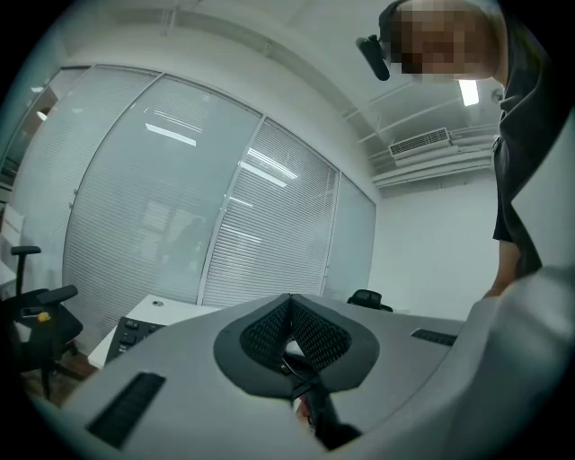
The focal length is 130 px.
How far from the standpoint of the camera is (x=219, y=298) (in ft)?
2.591

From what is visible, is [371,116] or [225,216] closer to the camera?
[225,216]

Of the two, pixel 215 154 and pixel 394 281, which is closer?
pixel 215 154

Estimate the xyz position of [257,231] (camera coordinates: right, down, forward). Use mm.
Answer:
(-222, 18, 957)

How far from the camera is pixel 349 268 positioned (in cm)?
149.7

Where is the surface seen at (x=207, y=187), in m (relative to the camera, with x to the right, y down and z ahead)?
(-0.517, -0.268, 0.779)

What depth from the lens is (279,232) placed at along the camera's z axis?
1054 millimetres

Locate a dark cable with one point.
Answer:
(314, 414)

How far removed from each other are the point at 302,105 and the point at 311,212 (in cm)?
126.4

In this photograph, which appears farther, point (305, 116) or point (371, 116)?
point (371, 116)

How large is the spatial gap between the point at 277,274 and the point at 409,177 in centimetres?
226.2

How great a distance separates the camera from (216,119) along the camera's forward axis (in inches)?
30.85

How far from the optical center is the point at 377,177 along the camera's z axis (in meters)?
1.879

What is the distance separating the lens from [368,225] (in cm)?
180.4

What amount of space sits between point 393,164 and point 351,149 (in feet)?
2.974

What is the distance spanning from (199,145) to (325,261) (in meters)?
1.439

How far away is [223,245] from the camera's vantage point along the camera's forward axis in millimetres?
830

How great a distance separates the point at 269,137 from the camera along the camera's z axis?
1030 millimetres
